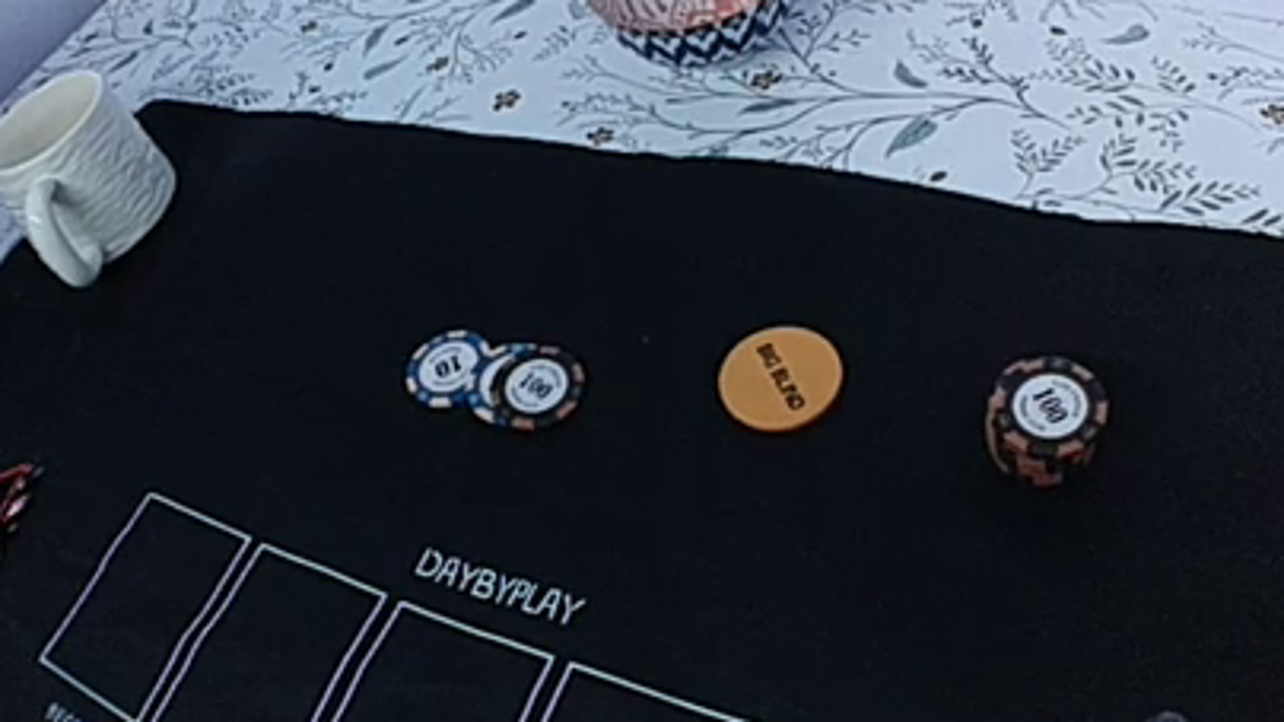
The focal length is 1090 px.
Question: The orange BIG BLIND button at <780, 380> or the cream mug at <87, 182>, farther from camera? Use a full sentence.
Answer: Out of the orange BIG BLIND button at <780, 380> and the cream mug at <87, 182>, the one further from the camera is the cream mug.

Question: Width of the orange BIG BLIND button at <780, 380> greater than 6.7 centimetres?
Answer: no

